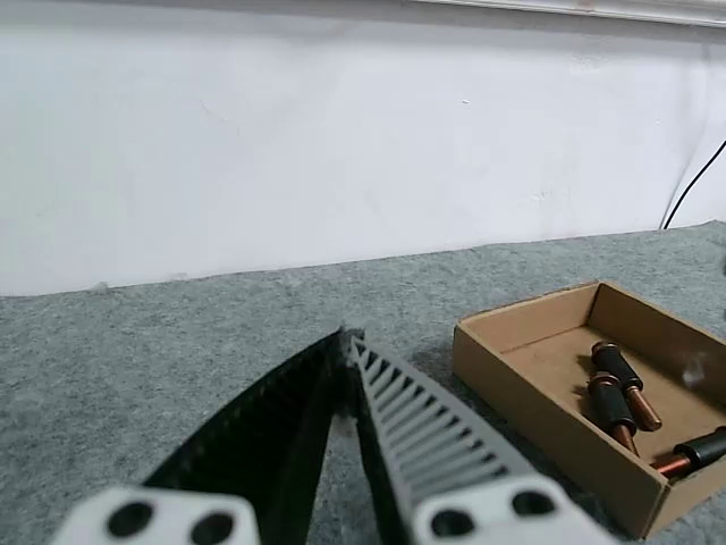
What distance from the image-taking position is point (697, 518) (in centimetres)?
26.3

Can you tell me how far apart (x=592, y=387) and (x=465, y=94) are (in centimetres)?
28.9

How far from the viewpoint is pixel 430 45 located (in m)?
0.451

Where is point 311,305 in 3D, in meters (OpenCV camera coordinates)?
(-0.044, 0.029, 0.433)

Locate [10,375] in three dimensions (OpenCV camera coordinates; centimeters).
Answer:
(-23.0, 6.7, 33.5)

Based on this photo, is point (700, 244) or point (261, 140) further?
point (700, 244)

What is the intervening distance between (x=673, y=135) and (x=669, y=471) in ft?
1.521

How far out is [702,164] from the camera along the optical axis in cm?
63.9

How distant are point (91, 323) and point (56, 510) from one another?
0.572 feet

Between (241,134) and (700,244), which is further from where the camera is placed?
(700,244)

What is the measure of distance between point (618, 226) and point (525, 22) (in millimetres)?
292

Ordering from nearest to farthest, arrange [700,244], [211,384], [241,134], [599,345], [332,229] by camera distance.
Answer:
[211,384] → [599,345] → [241,134] → [332,229] → [700,244]

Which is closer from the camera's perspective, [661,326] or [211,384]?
[211,384]

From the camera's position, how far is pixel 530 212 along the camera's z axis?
57.8cm

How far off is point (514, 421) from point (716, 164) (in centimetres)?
53.9

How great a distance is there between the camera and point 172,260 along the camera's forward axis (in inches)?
17.98

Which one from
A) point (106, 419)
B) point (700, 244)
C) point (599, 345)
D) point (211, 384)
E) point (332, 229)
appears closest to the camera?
point (106, 419)

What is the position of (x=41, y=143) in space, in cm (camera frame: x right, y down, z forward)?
(-24.0, -9.6, 38.3)

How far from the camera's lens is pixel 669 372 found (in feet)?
1.223

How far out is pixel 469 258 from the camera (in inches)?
21.20

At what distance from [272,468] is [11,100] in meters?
0.394

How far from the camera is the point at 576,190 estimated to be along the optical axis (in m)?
0.587

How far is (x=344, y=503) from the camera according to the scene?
0.260 m
